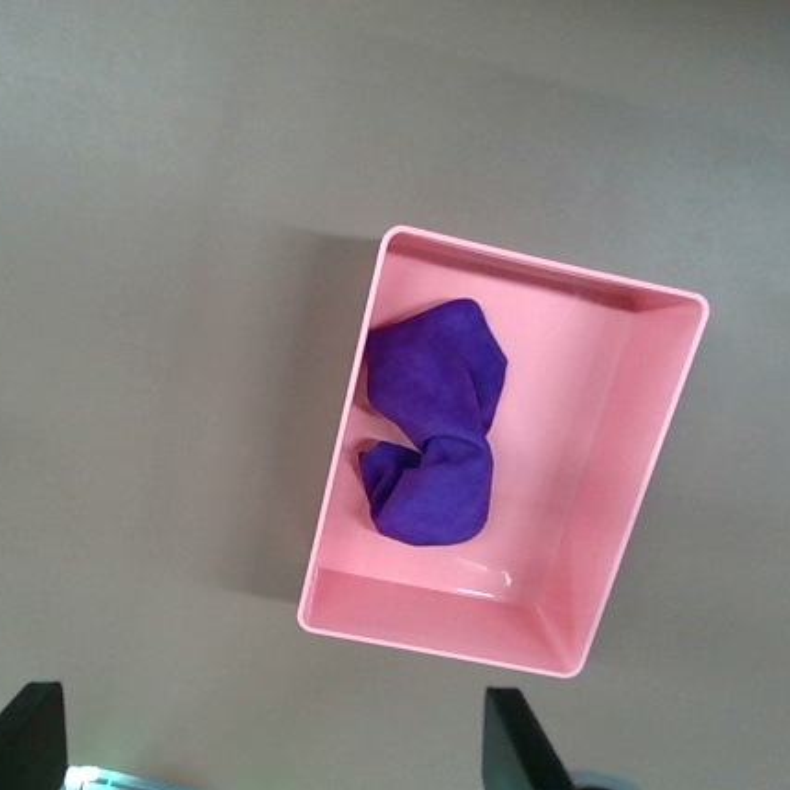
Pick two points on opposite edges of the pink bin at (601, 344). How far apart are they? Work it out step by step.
Actual size ≈ 25.3 cm
Edges: (340, 424), (642, 495)
Size in the image = √((642 - 340)² + (495 - 424)²) = 310 px
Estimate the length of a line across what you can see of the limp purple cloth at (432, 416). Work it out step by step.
Actual size ≈ 19.6 cm
Edges: (426, 545), (439, 305)
Size in the image = √((439 - 426)² + (545 - 305)²) = 240 px
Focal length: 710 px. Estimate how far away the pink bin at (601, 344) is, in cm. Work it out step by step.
Distance from the camera = focal length × actual size / size in the image = 710 × 25.3 / 310 = 57.9 cm
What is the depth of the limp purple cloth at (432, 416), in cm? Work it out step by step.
Distance from the camera = focal length × actual size / size in the image = 710 × 19.6 / 240 = 58.0 cm
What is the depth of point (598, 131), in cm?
56.2
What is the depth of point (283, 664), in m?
0.70
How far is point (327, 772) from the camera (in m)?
0.73
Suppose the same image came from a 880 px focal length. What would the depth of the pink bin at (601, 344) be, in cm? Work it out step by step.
Distance from the camera = focal length × actual size / size in the image = 880 × 25.3 / 310 = 71.8 cm
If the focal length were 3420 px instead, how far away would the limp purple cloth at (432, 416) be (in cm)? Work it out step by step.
Distance from the camera = focal length × actual size / size in the image = 3420 × 19.6 / 240 = 279.3 cm
